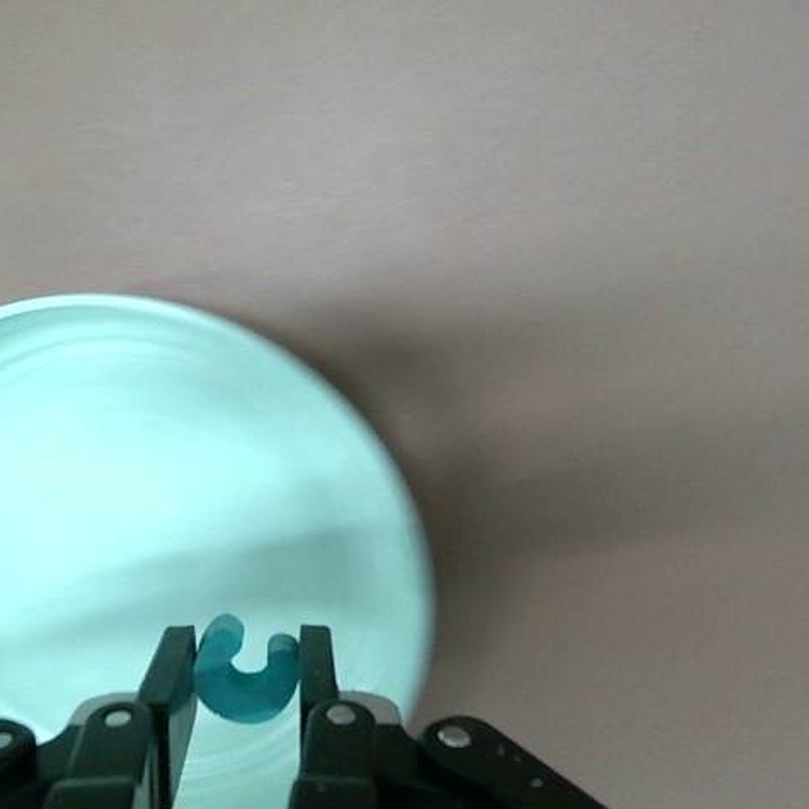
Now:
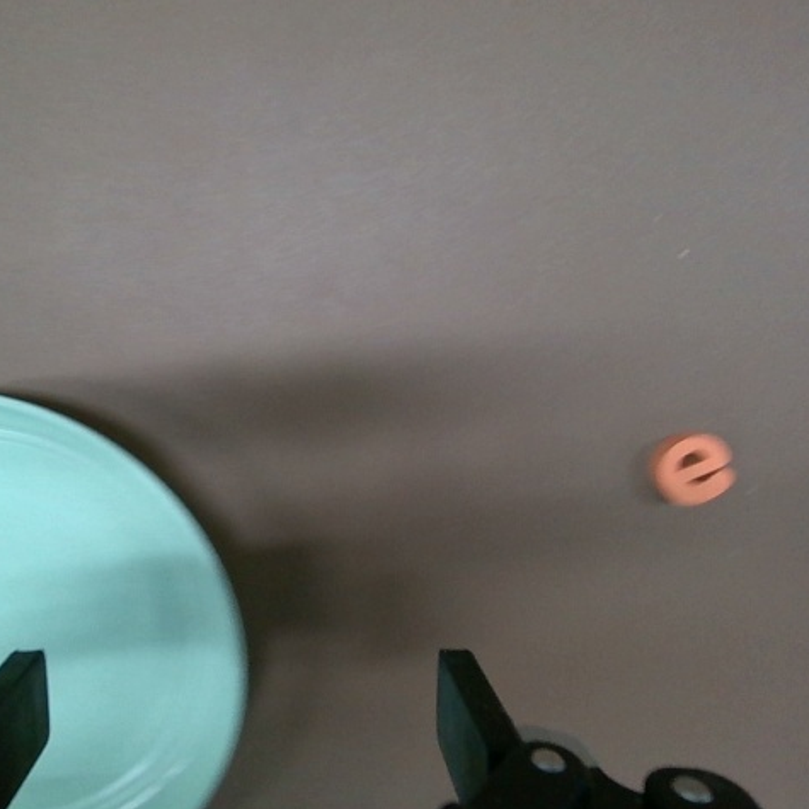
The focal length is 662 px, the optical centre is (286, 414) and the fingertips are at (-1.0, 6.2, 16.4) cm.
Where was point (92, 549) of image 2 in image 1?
[260, 488]
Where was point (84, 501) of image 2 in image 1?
[247, 431]
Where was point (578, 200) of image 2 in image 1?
out of view
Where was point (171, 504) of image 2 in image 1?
[354, 434]
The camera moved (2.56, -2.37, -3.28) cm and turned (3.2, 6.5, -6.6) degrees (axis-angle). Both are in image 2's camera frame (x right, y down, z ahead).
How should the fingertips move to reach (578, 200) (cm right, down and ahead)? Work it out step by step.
Match in image 1: out of view, so can't triangulate
Estimated depth ≈ 22.7 cm
Right of the camera = (x - centre x) * depth / focal length = (578 - 286) * 22.7 / 662 = 10.0 cm
Down from the camera = (y - centre y) * depth / focal length = (200 - 414) * 22.7 / 662 = -7.3 cm
Offset = (right, down, depth) - fingertips = (10.0, -7.3, 22.7) - (-1.0, 6.2, 16.4) = (11.0, -13.5, 6.3) cm
If I closed now, would that point be between the fingertips? no
